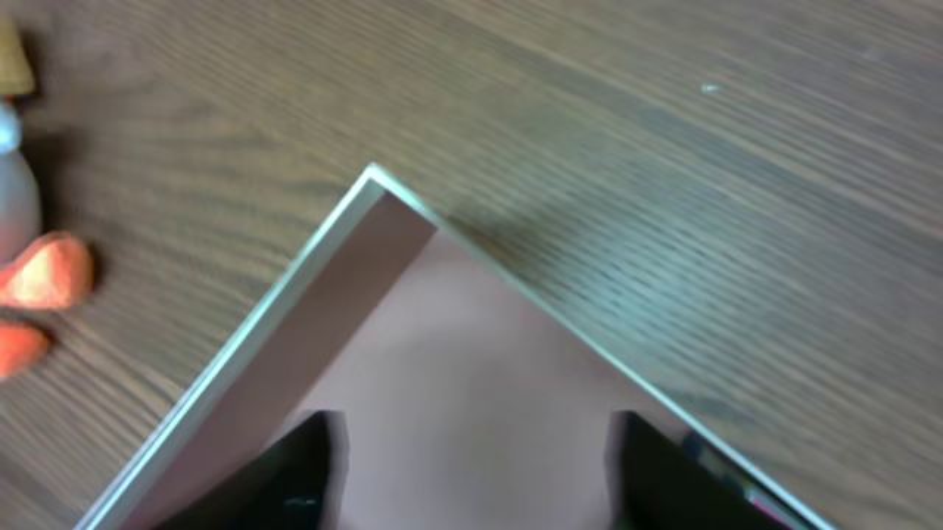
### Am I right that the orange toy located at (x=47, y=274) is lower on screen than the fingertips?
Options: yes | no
no

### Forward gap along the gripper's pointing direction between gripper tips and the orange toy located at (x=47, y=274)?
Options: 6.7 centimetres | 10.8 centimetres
10.8 centimetres

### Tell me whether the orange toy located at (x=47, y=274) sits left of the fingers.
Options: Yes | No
Yes

